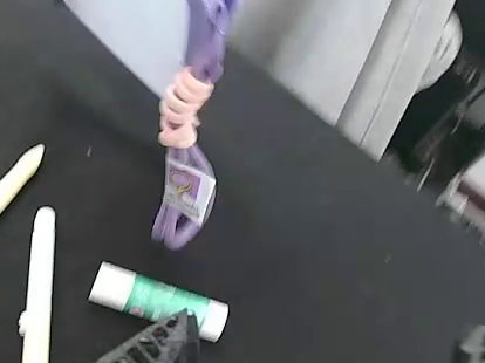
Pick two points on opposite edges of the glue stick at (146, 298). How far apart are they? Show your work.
True span ≈ 7.9 cm
Edges: (95, 281), (223, 324)
Span in pixels = √((223 − 95)² + (324 − 281)²) = 135 px
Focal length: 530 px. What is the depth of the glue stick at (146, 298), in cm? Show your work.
Distance = focal length × true span ÷ span in pixels = 530 × 7.9 ÷ 135 = 31.0 cm
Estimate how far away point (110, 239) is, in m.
0.34
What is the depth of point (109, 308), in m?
0.31
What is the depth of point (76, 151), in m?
0.36
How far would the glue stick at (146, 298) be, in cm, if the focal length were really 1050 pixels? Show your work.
Distance = focal length × true span ÷ span in pixels = 1050 × 7.9 ÷ 135 = 61.4 cm
